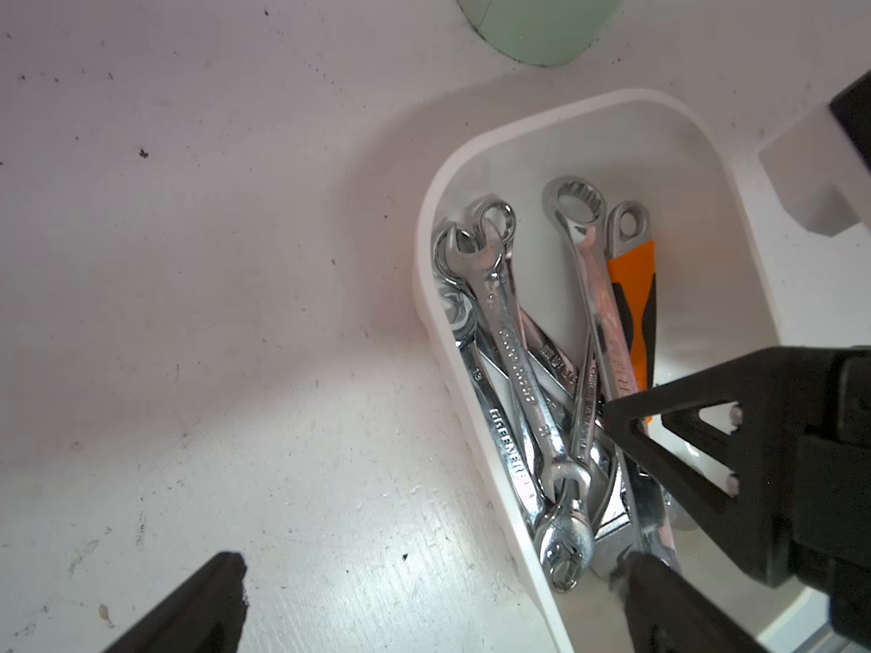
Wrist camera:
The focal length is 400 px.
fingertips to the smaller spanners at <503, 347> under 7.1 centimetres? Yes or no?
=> No
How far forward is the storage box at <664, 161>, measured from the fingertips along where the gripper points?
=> Around 17.1 centimetres
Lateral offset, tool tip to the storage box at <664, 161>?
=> 12.5 centimetres to the right
